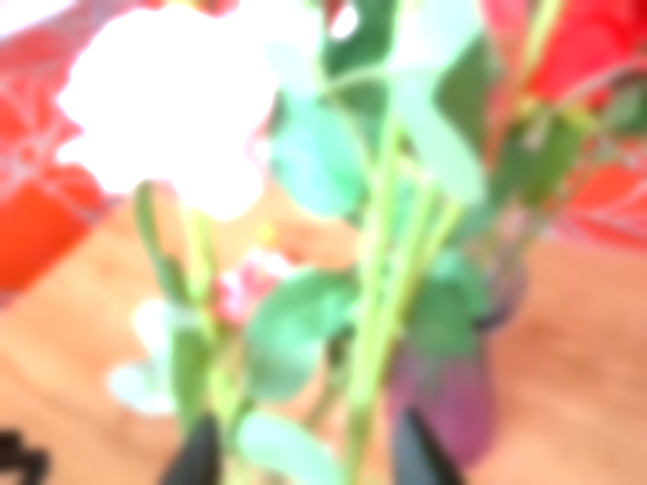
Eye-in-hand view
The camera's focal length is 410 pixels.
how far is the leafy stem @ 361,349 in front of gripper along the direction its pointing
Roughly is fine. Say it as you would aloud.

Two centimetres

